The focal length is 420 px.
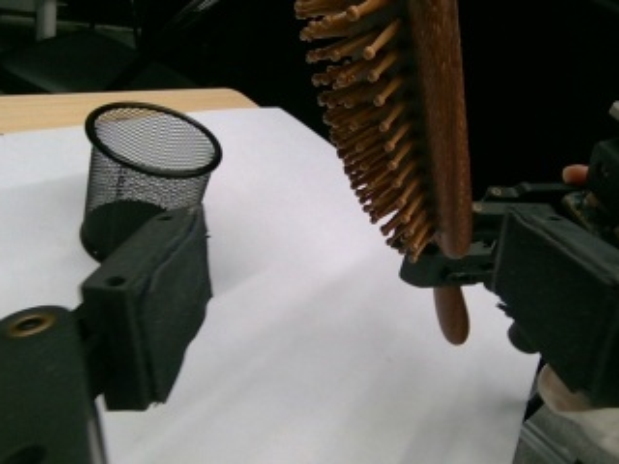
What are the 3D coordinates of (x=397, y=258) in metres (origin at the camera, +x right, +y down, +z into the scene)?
(0.103, 0.030, 0.484)

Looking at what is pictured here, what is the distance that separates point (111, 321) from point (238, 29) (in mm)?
1427

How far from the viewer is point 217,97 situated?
0.663 m

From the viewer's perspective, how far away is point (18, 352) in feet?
0.209

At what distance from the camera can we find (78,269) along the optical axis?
12.15 inches

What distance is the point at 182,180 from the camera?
28.1 centimetres

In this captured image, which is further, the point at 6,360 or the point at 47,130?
the point at 47,130

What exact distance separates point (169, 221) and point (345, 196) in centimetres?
46.0

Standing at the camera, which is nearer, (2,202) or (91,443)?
(91,443)

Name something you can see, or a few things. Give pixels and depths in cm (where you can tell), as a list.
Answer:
- hairbrush (430, 124): 12.4 cm
- cup (149, 165)

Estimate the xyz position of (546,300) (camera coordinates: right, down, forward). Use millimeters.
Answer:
(49, 14, 84)

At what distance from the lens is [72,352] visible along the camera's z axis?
0.063 meters

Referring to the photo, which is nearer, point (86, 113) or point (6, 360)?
point (6, 360)

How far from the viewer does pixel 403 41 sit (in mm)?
117

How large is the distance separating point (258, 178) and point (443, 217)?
37.2 cm

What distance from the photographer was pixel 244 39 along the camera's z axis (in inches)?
54.08

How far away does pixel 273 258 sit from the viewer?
401 millimetres

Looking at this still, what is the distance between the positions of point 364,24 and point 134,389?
0.105 m
